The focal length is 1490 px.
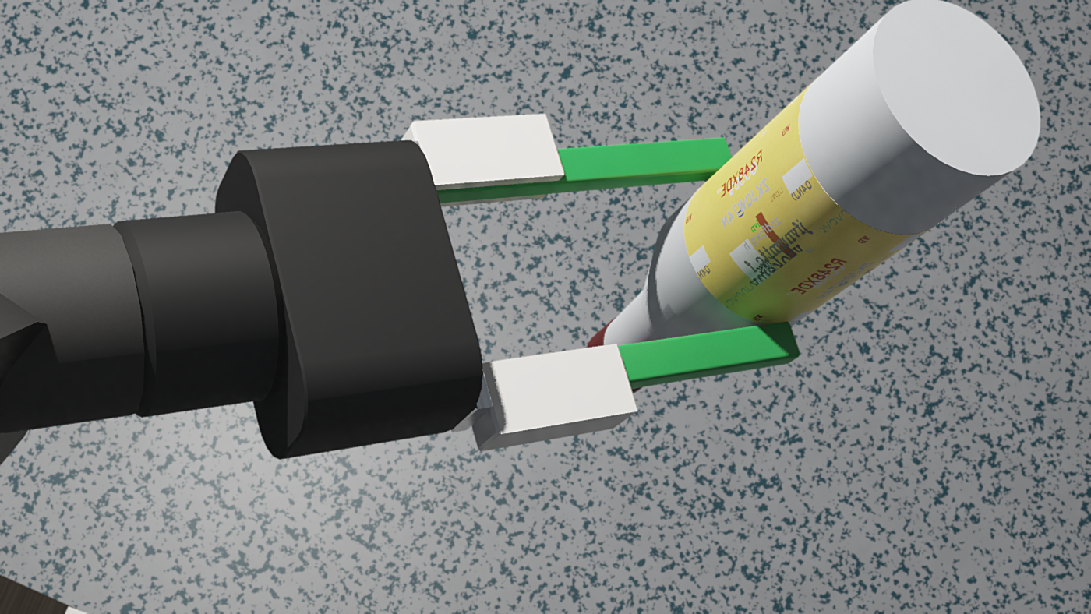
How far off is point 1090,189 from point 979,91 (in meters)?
1.665

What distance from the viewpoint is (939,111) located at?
1.424ft

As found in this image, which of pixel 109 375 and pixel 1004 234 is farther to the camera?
pixel 1004 234

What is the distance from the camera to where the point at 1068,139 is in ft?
6.607

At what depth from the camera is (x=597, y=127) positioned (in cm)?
195.8

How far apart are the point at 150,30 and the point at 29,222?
29.8 cm

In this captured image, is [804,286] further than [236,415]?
No

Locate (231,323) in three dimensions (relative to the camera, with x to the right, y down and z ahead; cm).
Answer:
(-8.8, 0.5, 41.8)

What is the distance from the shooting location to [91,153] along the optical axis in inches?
74.28

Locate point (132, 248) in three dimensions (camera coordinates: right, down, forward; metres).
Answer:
(-0.115, -0.016, 0.415)

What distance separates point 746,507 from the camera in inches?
72.00

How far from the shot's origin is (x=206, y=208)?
187.9 centimetres

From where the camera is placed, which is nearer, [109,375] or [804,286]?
[109,375]

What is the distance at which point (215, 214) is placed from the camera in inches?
17.26

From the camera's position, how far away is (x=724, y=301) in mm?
519

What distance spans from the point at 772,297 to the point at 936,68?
10.2 cm

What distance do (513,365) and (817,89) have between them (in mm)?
127
